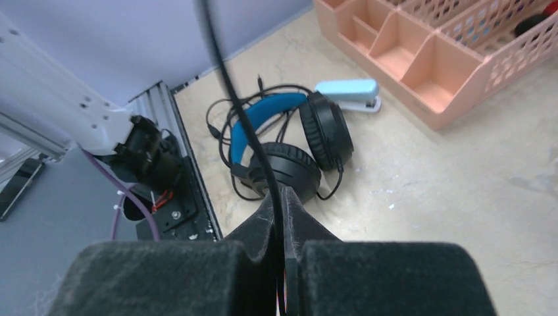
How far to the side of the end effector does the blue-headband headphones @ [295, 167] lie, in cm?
1.6 cm to the right
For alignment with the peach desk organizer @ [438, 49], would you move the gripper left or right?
Right
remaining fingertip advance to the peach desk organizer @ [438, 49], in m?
~0.289 m
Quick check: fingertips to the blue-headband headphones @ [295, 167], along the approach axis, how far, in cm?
~13.3 cm
